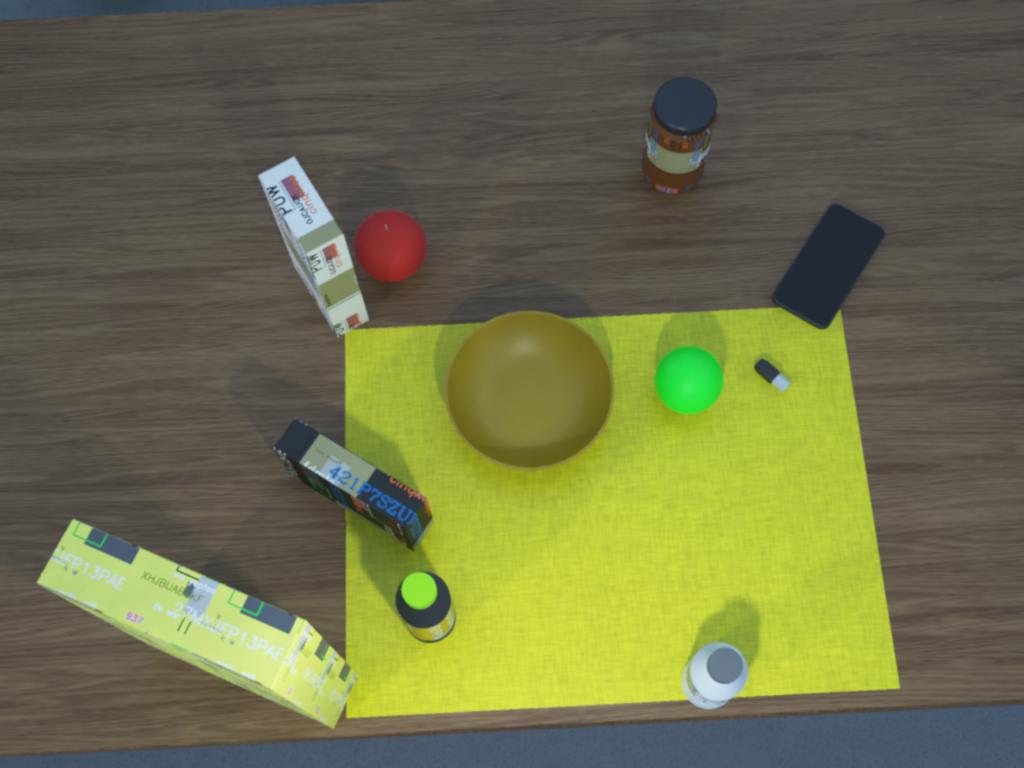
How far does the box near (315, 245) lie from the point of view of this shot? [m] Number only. 1.14
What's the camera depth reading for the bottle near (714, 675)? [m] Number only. 1.07
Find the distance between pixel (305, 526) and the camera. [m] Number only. 1.25
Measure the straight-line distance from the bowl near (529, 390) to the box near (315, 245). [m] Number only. 0.28
